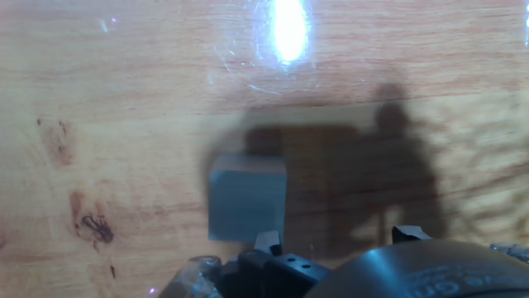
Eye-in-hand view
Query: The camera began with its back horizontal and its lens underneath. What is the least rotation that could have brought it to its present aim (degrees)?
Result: 12
